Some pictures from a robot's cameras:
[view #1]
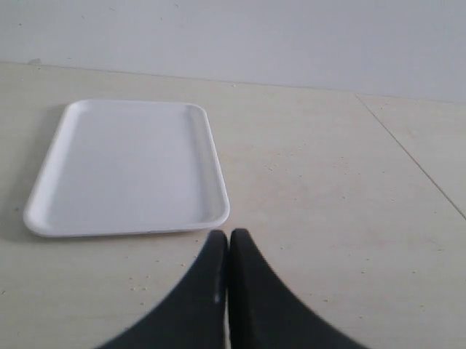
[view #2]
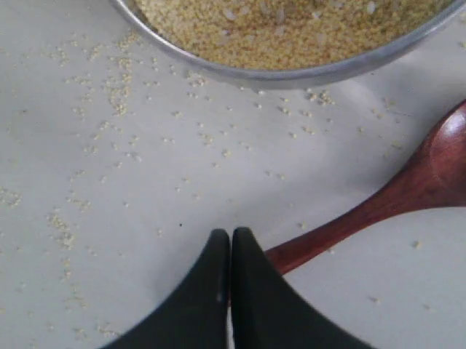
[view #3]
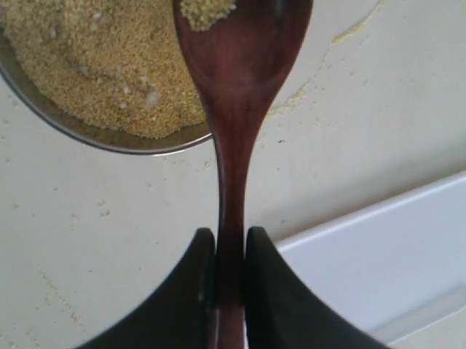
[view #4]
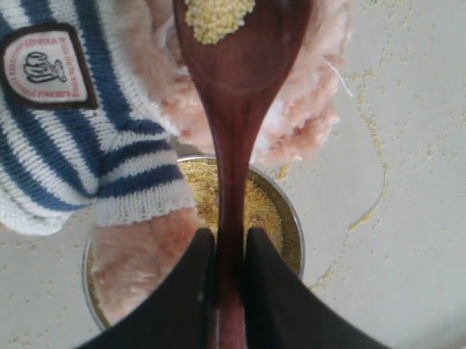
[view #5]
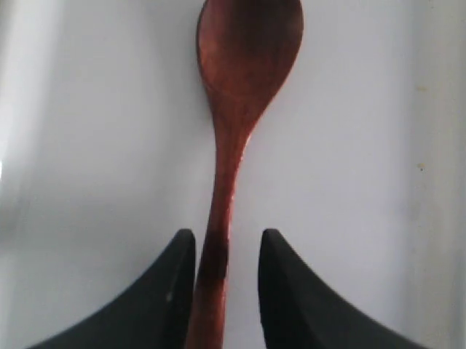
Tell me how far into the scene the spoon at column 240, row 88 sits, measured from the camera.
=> 0.135 meters
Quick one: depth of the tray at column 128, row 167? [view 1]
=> 0.439 meters
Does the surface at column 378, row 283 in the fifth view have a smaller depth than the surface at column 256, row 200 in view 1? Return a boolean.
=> true
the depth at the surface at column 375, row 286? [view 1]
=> 0.345 meters
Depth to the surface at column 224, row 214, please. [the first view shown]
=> 0.383 meters
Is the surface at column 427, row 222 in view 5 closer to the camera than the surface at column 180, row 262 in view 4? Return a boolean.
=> false
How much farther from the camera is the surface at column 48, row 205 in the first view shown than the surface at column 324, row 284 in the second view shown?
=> 0.212 meters
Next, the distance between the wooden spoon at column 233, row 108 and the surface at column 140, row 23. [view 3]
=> 0.113 meters
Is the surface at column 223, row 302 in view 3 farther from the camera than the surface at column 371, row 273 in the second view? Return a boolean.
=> false
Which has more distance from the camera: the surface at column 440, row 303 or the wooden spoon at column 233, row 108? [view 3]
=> the surface at column 440, row 303
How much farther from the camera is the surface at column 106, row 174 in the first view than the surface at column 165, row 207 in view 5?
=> 0.274 meters
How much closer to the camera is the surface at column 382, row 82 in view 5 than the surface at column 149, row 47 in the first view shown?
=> 0.481 meters
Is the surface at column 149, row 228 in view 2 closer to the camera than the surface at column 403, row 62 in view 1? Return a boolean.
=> true
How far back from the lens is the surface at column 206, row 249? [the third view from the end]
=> 0.099 meters
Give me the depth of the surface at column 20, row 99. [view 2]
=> 0.197 meters
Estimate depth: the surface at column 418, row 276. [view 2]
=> 0.148 meters
